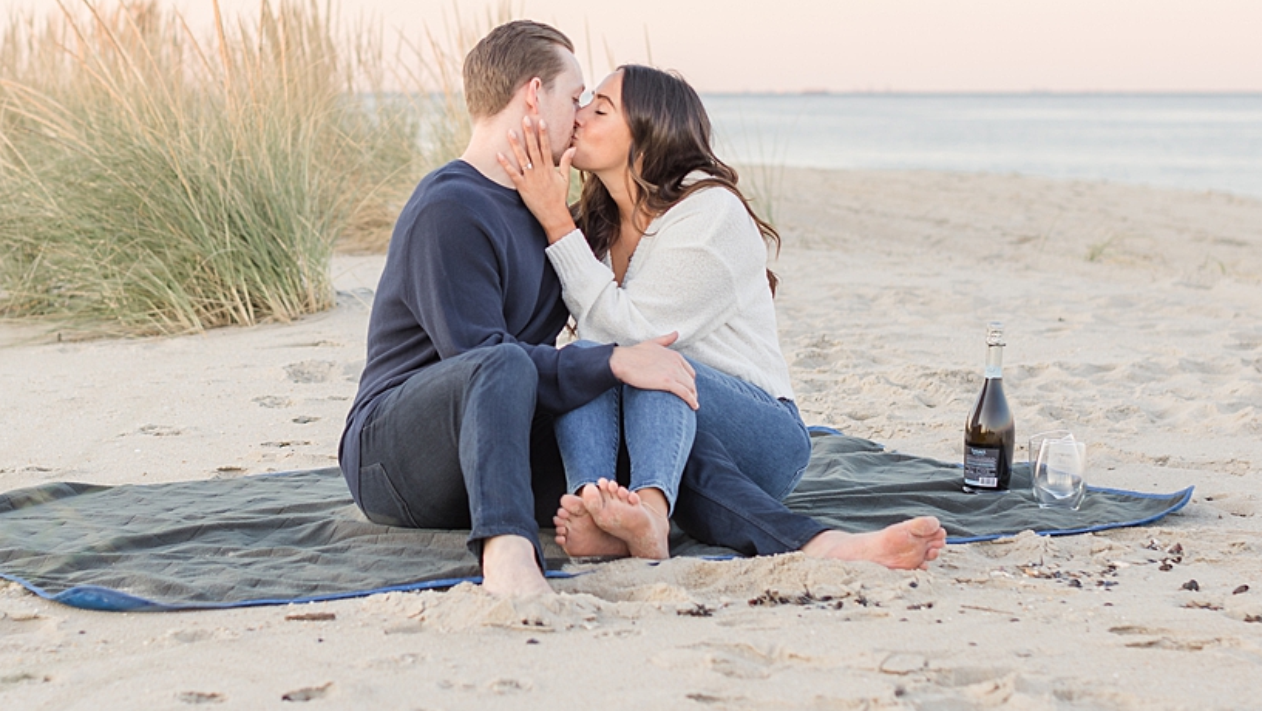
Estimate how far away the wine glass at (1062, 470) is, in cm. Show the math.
Edge pixels: (1061, 431), (1061, 508)
Actual span ≈ 18.3 cm
Span in pixels = 508 - 431 = 77 px
Focal length ≈ 1680 px
Depth = focal length * actual span / span in pixels = 1680 * 18.3 / 77 = 399.3 cm
